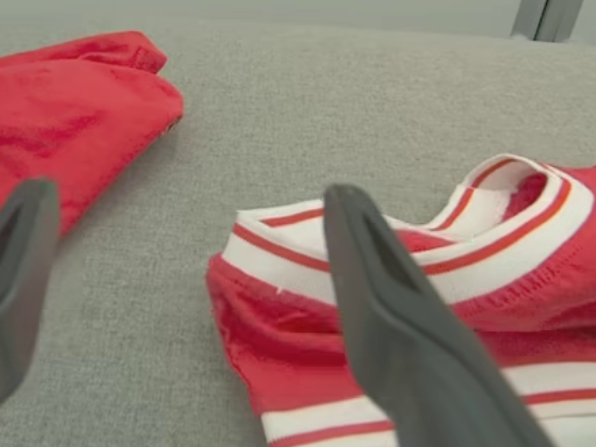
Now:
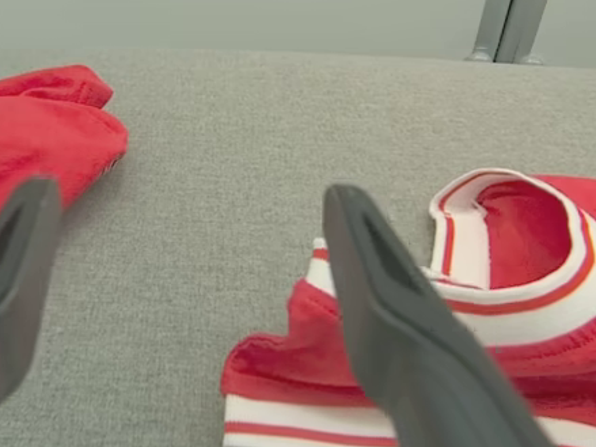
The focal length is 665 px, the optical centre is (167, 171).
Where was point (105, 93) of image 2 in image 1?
[159, 59]
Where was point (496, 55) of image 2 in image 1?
[538, 27]
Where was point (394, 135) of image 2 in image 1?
[445, 107]
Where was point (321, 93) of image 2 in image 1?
[369, 65]
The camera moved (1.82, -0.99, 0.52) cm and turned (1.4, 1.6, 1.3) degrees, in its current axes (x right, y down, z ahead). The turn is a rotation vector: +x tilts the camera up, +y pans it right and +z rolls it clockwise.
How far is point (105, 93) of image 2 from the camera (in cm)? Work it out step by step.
In image 1: (159, 59)
Lens distortion: small
Corrected for the turn = (159, 59) rotated by (-1.4, -1.6, -1.3) degrees = (138, 76)
Shift in x = 138 - 105 = 33 px
Pixels from centre = 138 - 167 = -29 px
Depth = (focal length · move right - pixels from centre · move ahead) / shift = (665 · 1.82 - (-29) · 0.52) / 33 = (1210.3 - (-15.08)) / 33 = 1225.38 / 33 = 37.1 cm
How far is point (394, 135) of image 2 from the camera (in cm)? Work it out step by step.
In image 1: (445, 107)
Lens distortion: small
Corrected for the turn = (445, 107) rotated by (-1.4, -1.6, -1.3) degrees = (422, 118)
Shift in x = 422 - 394 = 28 px
Pixels from centre = 422 - 167 = 255 px
Depth = (focal length · move right - pixels from centre · move ahead) / shift = (665 · 1.82 - 255 · 0.52) / 28 = (1210.3 - 132.6) / 28 = 1077.7 / 28 = 38.5 cm
